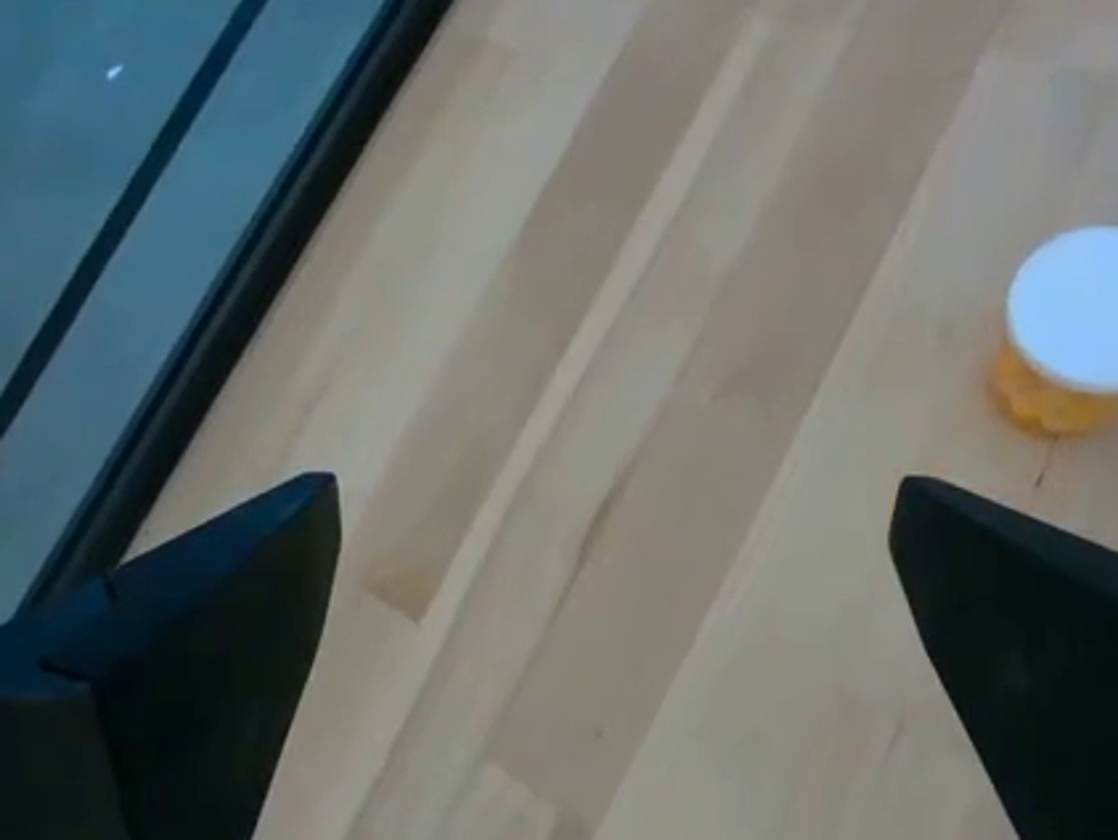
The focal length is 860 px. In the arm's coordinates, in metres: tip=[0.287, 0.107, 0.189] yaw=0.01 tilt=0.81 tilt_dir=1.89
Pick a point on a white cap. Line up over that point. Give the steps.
White cap: pixel (1106, 308)
Going straight down, the gripper lands at: (753, 669)
Gap right in the image ≈ 0.105 m
Gap up in the image ≈ 0.078 m
Image right, in the arm's axes = (cos(yaw), sin(yaw)) = (cos(0.01), sin(0.01)) = (1.000, 0.010)
Image up, in the arm's axes = (-sin(yaw), cos(yaw)) = (-0.010, 1.000)
Move = gap right * image right + gap up * image up = 0.105 * (1.000, 0.010) + 0.078 * (-0.010, 1.000) = (0.104, 0.079) m
Goal = tip + move = (0.287, 0.107) + (0.104, 0.079) = (0.391, 0.186) m
Distance to move = sqrt(0.104^2 + 0.079^2) = 0.131 m
Lined up to begin with (within 0.02 m)? 0.131 >= 0.02, so no
